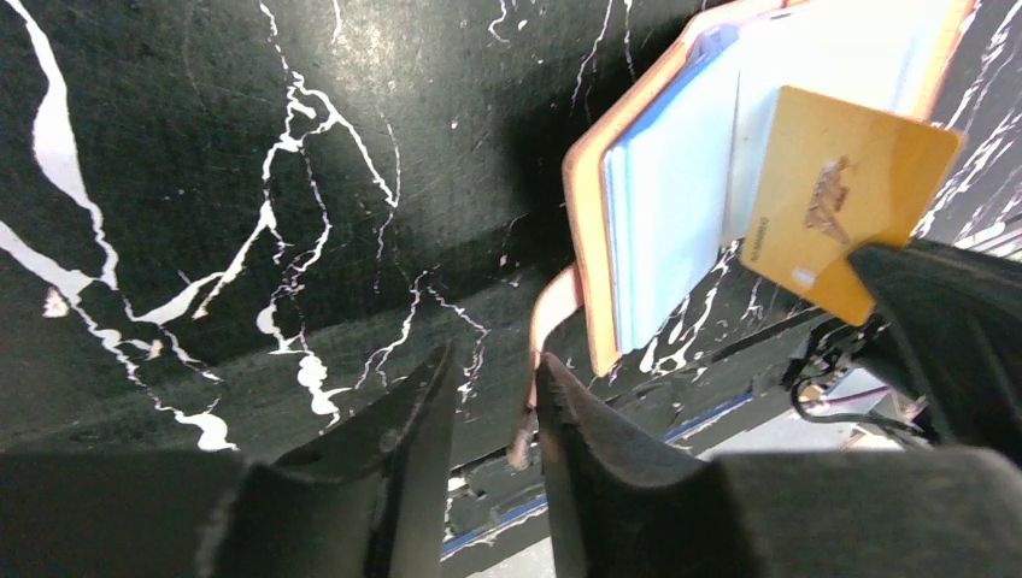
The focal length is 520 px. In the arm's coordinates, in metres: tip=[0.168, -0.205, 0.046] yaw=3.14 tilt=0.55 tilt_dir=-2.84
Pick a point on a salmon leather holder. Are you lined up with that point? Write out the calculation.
Salmon leather holder: at (585, 217)
Going straight down, the gripper lands at: (444, 292)
Offset right in the image ≈ 0.030 m
Offset up in the image ≈ 0.035 m
Image right, in the arm's axes = (cos(yaw), sin(yaw)) = (cos(3.14), sin(3.14)) = (-1.000, 0.002)
Image up, in the arm's axes = (-sin(yaw), cos(yaw)) = (-0.002, -1.000)
Move = offset right · image right + offset up · image up = 0.030 · (-1.000, 0.002) + 0.035 · (-0.002, -1.000) = (-0.030, -0.035) m
Goal = tip + move = (0.168, -0.205) + (-0.030, -0.035) = (0.138, -0.240) m
Distance to move = √((-0.030)² + (-0.035)²) = 0.046 m
Lined up (within 0.02 m)? 0.046 ≥ 0.02, so no
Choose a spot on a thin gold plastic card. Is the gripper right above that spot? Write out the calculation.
Thin gold plastic card: at (844, 181)
Going straight down, the gripper lands at: (444, 292)
Offset right in the image ≈ 0.130 m
Offset up in the image ≈ 0.025 m
Image right, in the arm's axes = (cos(yaw), sin(yaw)) = (cos(3.14), sin(3.14)) = (-1.000, 0.002)
Image up, in the arm's axes = (-sin(yaw), cos(yaw)) = (-0.002, -1.000)
Move = offset right · image right + offset up · image up = 0.130 · (-1.000, 0.002) + 0.025 · (-0.002, -1.000) = (-0.130, -0.025) m
Goal = tip + move = (0.168, -0.205) + (-0.130, -0.025) = (0.038, -0.230) m
Distance to move = √((-0.130)² + (-0.025)²) = 0.132 m
Lined up (within 0.02 m)? 0.132 ≥ 0.02, so no
